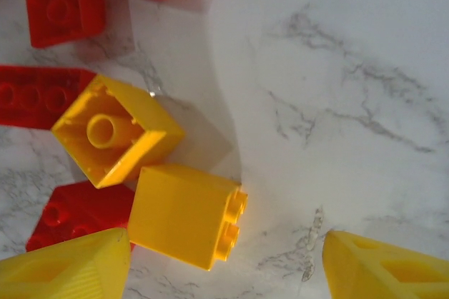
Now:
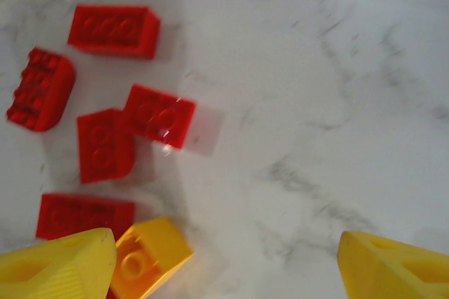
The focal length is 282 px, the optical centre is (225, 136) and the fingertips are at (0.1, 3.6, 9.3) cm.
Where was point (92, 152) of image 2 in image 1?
[45, 5]
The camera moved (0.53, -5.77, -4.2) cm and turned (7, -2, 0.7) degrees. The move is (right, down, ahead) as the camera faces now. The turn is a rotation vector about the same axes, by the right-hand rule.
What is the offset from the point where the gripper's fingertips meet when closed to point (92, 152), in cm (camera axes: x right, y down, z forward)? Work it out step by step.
In image 1: (45, 5)
Lens distortion: small
Without the rotation = (45, 5) rotated by (-7, 2, -0.7) degrees = (65, 49)
Disparity in y = 49 - 152 = -103 px
Pixels from centre = 49 - 136 = -87 px
Depth = (focal length * move down - pixels from centre * move ahead) / disparity = (282 * (-5.77) - (-87) * (-4.2)) / (-103) = (-1627.14 - 365.4) / (-103) = -1992.54 / (-103) = 19.3 cm
Right of the camera = (x - centre x) * depth / focal length = (92 - 225) * 19.3 / 282 = -9.1 cm
Down from the camera = (y - centre y) * depth / focal length = (152 - 136) * 19.3 / 282 = 1.1 cm
Offset = (right, down, depth) - fingertips = (-9.1, 1.1, 19.3) - (0.1, 3.6, 9.3) = (-9.2, -2.5, 10.0) cm
Between the fingers? no
